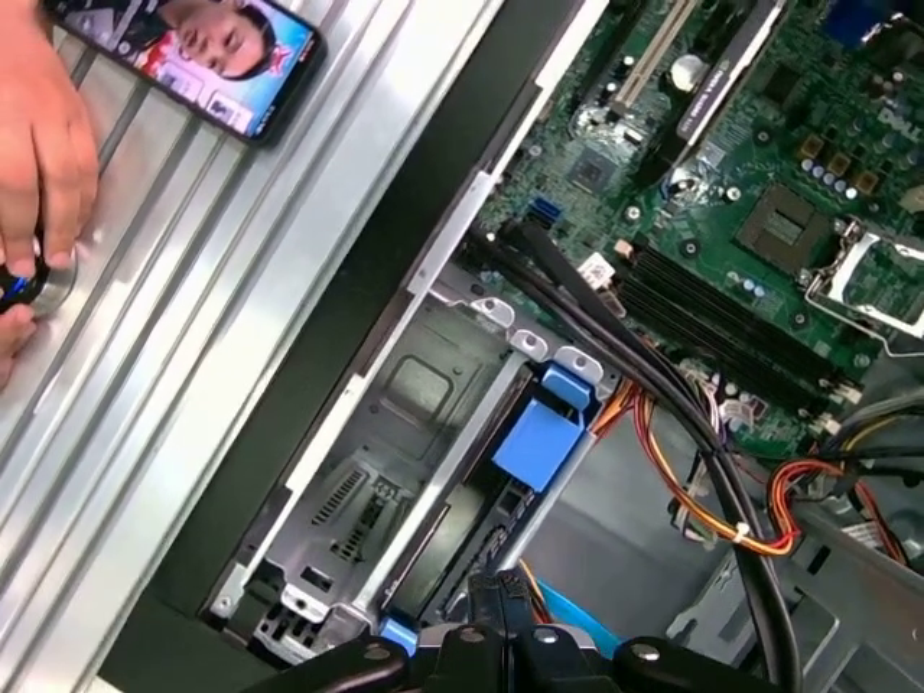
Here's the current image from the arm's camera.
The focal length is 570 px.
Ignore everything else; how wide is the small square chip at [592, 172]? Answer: About 0.8 inches.
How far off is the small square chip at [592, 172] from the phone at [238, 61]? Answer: About 8.6 inches apart.
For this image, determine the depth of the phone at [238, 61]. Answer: Maybe 13.1 inches.
